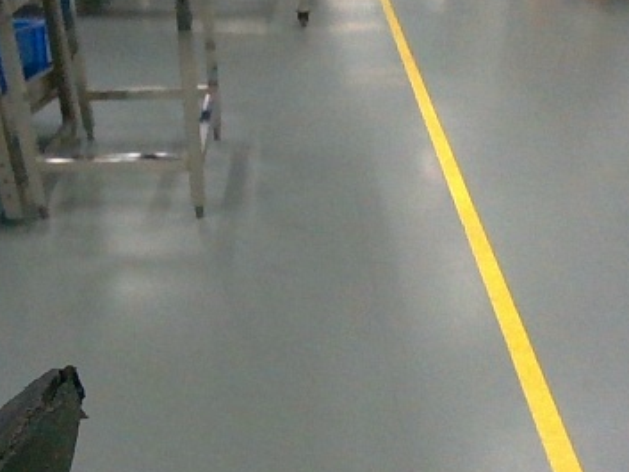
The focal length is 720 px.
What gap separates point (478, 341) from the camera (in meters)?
1.65

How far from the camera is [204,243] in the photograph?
1998 millimetres

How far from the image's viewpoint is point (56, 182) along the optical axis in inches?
91.00

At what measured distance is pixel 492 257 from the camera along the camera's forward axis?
6.415 ft

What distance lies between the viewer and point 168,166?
6.700 ft

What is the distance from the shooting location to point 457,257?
1950 mm

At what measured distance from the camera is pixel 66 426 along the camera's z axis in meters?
0.10
